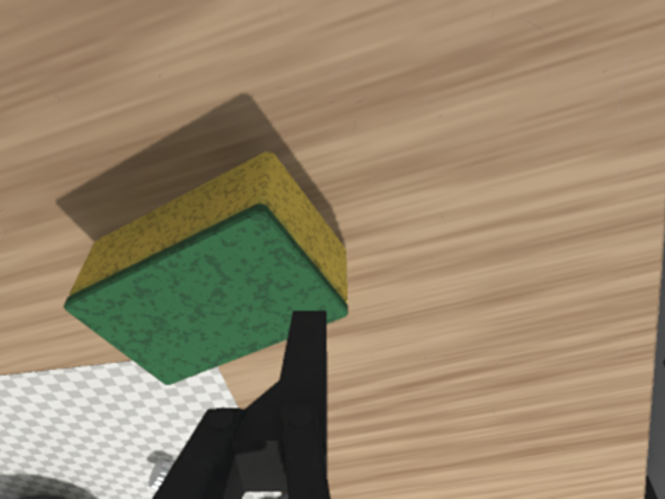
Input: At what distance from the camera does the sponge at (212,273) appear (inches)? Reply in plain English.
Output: From the lens, the sponge at (212,273) is about 8.3 in away.
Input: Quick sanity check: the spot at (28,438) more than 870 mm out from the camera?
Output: no
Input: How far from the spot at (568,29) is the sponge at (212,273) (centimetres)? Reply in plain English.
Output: Going straight from the sponge at (212,273) to the spot at (568,29) covers 15.2 cm.
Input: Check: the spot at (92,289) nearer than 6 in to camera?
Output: no
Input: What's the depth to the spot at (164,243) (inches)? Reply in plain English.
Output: The camera sees the spot at (164,243) at a depth of 8.3 in.
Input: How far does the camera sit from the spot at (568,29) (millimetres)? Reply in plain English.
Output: The z-distance from the camera to the spot at (568,29) is 190 mm.
